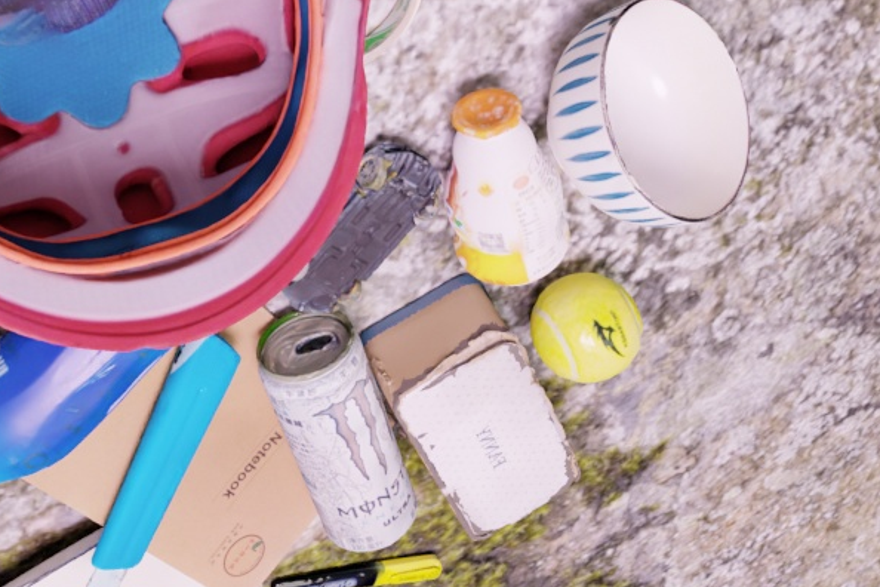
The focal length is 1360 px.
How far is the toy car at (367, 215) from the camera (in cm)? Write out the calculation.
Edges: (409, 146), (309, 312)
Physical size ≈ 10.2 cm
Size in pixels = √((409 − 309)² + (312 − 146)²) = 194 px
Distance from the camera = focal length × physical size ÷ size in pixels = 1360 × 10.2 ÷ 194 = 71.5 cm
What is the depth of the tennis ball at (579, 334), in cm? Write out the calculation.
Edges: (529, 325), (643, 325)
Physical size ≈ 6.7 cm
Size in pixels = 643 − 529 = 114 px
Distance from the camera = focal length × physical size ÷ size in pixels = 1360 × 6.7 ÷ 114 = 79.9 cm
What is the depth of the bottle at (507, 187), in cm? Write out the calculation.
Edges: (485, 88), (522, 285)
Physical size ≈ 10.5 cm
Size in pixels = √((522 − 485)² + (285 − 88)²) = 200 px
Distance from the camera = focal length × physical size ÷ size in pixels = 1360 × 10.5 ÷ 200 = 71.4 cm
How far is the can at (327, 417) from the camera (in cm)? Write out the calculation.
Edges: (292, 314), (386, 548)
Physical size ≈ 14.2 cm
Size in pixels = √((386 − 292)² + (548 − 314)²) = 252 px
Distance from the camera = focal length × physical size ÷ size in pixels = 1360 × 14.2 ÷ 252 = 76.6 cm
